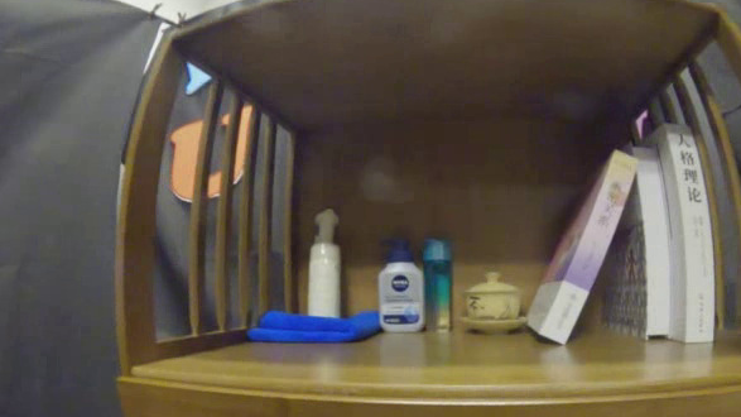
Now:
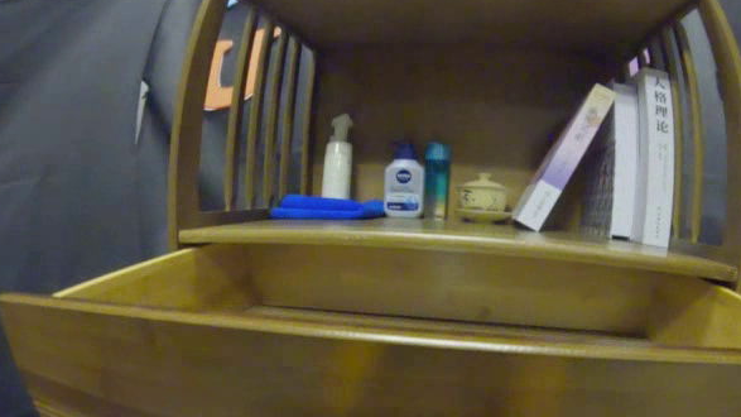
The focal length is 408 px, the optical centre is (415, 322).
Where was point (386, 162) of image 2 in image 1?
[379, 266]
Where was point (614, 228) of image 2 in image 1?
[650, 326]
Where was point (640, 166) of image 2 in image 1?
[674, 247]
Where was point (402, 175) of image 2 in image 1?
[398, 281]
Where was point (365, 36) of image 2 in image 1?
[345, 113]
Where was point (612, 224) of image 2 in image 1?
[648, 322]
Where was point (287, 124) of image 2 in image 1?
[263, 220]
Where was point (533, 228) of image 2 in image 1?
[558, 341]
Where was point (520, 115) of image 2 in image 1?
[525, 197]
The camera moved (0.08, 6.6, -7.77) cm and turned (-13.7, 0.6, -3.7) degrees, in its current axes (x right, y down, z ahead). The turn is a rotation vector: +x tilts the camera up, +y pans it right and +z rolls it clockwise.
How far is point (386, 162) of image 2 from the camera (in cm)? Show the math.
In image 1: (379, 266)
Lens distortion: too large to triangulate
Depth by eye ≈ 62.8 cm
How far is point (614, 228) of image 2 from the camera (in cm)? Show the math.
In image 1: (650, 326)
Lens distortion: too large to triangulate
Depth by eye ≈ 45.8 cm
